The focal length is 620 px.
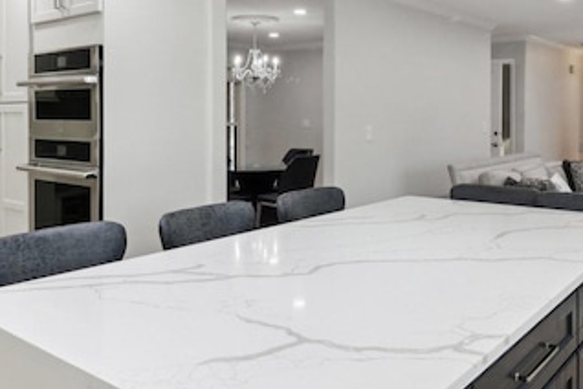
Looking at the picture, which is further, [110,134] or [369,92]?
[369,92]

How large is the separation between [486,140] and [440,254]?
19.0 ft

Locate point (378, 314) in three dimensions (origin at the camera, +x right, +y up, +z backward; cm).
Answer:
(19, -25, -133)

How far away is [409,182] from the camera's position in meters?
5.74

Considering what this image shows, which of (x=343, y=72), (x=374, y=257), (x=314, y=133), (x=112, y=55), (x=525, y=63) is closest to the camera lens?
(x=374, y=257)

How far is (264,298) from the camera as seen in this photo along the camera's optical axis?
1.47m

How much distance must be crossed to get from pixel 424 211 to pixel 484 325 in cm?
150

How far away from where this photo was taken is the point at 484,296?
4.79 feet

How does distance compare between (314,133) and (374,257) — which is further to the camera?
(314,133)

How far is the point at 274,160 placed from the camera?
10305mm

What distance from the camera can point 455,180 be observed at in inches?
215

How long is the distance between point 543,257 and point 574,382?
353mm

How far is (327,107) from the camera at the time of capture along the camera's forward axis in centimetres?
480

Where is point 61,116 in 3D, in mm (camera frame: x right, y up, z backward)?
(-1287, 447, -3494)

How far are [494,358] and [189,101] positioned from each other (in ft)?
9.45

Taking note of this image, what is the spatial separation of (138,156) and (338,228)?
1574 millimetres

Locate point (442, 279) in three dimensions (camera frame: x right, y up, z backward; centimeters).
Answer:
(39, -22, -161)

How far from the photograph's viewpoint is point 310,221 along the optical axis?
2514 mm

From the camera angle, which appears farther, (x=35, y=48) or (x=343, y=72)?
(x=343, y=72)

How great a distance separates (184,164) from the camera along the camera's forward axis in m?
3.73

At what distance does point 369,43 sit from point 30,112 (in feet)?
8.87

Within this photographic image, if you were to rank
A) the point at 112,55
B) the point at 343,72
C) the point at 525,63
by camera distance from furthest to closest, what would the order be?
the point at 525,63 → the point at 343,72 → the point at 112,55

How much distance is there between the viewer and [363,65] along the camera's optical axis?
197 inches
